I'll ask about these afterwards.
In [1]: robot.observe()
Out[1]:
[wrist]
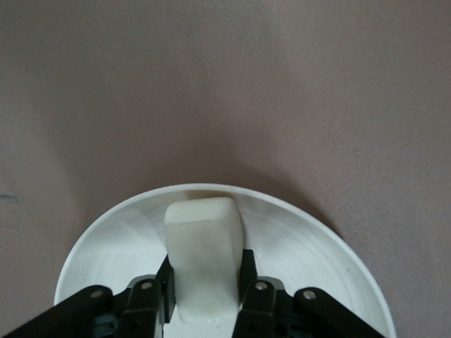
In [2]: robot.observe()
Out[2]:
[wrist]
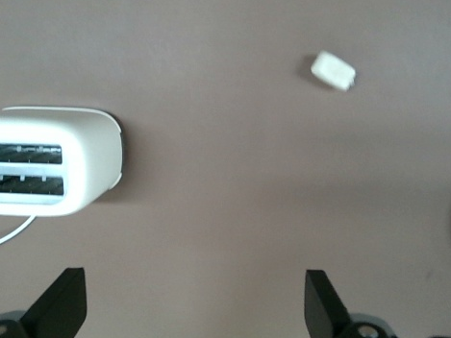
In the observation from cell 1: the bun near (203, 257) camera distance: 5 in
